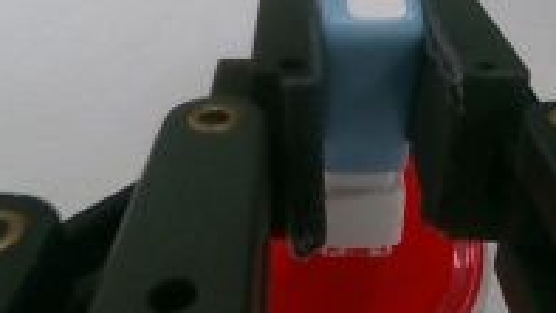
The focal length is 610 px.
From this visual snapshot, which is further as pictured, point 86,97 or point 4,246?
point 86,97

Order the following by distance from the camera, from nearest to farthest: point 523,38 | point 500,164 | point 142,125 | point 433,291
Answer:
point 500,164
point 433,291
point 142,125
point 523,38

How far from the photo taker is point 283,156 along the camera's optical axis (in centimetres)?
8.2

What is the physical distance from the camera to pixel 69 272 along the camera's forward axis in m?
0.07

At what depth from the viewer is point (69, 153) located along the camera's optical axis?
163mm

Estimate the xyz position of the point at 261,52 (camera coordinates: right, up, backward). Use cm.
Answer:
(-0.2, 1.5, -8.7)

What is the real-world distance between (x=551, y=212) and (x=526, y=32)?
0.16m

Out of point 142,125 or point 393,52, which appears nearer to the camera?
point 393,52

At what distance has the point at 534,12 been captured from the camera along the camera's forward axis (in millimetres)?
214

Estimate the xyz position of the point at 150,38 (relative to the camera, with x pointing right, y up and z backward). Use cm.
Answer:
(-3.9, 3.7, -18.9)

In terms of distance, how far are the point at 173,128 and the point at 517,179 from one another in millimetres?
44

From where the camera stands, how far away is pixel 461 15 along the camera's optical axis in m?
0.09

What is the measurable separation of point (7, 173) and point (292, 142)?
10.3cm

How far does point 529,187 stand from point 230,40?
13.2cm

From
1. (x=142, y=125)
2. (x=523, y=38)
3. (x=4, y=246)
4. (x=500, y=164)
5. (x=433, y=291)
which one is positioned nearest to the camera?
(x=4, y=246)

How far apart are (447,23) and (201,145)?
44mm

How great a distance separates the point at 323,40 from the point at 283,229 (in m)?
0.03

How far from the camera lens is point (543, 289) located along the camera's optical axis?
0.245ft

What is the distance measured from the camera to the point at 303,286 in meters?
0.13

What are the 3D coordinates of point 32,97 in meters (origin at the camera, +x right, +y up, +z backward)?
(-0.067, 0.017, -0.172)

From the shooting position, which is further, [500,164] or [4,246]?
[500,164]

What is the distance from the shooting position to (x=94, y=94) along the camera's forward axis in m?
0.17

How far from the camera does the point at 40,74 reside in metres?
0.18
